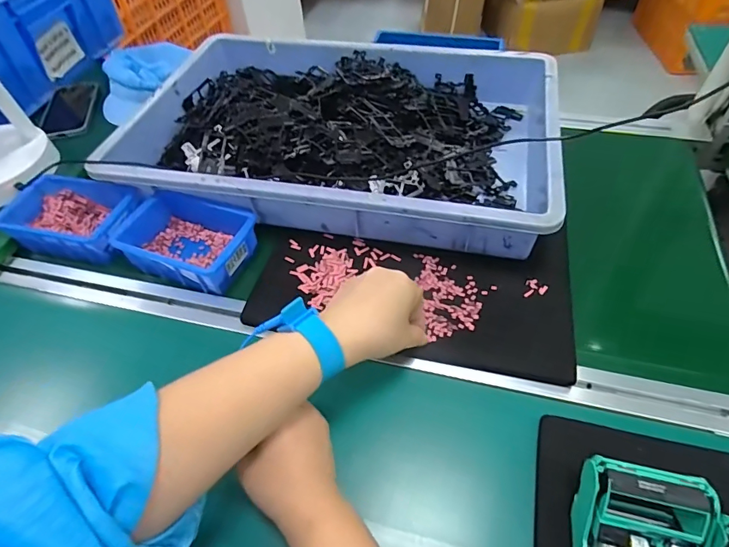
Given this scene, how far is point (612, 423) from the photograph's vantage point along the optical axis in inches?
15.58

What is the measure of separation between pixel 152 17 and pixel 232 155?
860 mm

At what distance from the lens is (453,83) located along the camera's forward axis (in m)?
0.653

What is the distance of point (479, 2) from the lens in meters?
1.891

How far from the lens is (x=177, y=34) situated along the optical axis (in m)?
1.228

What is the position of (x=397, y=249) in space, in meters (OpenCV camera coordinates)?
(0.040, -0.029, 0.521)

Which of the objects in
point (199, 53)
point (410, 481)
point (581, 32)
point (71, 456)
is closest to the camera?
point (71, 456)

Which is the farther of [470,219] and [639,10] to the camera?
[639,10]

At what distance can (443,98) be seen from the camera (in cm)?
61.2

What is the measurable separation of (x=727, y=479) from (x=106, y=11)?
1080 millimetres

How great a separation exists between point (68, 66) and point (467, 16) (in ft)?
5.636

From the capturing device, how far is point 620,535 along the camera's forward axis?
0.295m

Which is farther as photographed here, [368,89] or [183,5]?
[183,5]

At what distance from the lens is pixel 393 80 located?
60.9 cm

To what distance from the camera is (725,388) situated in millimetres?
474

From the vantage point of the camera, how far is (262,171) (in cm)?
53.0

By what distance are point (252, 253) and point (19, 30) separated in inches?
19.94

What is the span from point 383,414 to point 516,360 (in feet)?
0.457

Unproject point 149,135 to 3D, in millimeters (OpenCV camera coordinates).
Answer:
(-300, -193, 602)

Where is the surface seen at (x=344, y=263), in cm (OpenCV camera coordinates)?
(-2.4, -1.1, 50.1)

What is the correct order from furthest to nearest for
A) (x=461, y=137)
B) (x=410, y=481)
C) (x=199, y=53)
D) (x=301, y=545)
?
(x=199, y=53)
(x=461, y=137)
(x=410, y=481)
(x=301, y=545)

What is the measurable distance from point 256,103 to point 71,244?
0.290m

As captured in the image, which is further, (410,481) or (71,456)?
(410,481)
